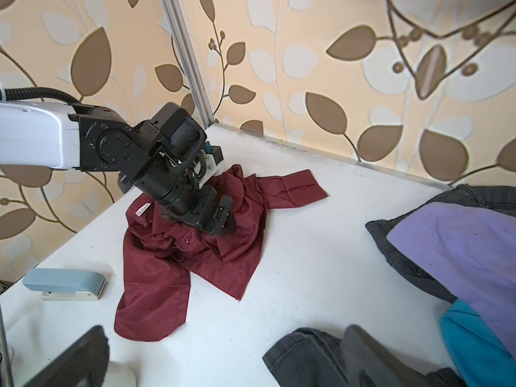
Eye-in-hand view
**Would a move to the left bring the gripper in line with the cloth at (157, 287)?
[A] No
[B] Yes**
B

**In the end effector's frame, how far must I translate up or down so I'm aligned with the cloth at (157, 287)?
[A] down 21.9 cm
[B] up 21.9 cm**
A

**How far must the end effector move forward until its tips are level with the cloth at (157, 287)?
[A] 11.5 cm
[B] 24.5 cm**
B

